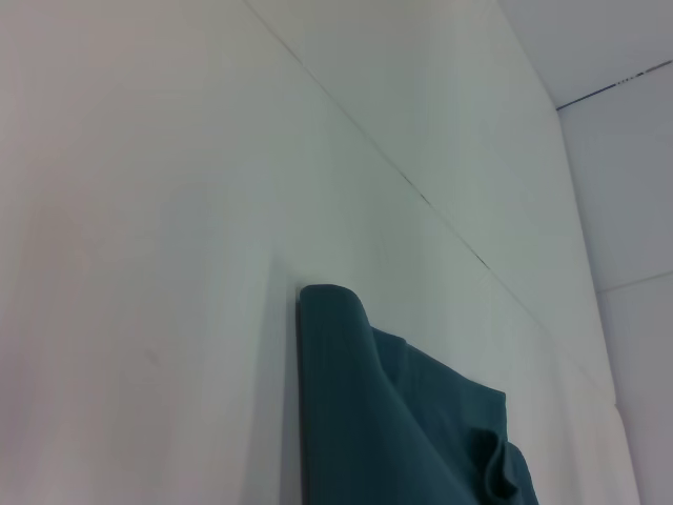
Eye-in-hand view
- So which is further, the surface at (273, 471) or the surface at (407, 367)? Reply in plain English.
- The surface at (407, 367) is the farther one.
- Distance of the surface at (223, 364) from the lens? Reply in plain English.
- It's roughly 26.5 centimeters from the lens.
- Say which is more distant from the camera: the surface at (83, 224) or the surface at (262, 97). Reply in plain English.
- The surface at (262, 97) lies farther out.
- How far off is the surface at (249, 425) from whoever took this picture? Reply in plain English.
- Around 26.6 centimeters.
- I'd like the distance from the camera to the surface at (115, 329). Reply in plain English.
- 22.6 centimeters.
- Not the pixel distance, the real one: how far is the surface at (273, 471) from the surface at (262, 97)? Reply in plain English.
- Close to 19.7 centimeters.
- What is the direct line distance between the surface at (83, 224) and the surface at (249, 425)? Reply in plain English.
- Straight line: 10.5 centimeters.
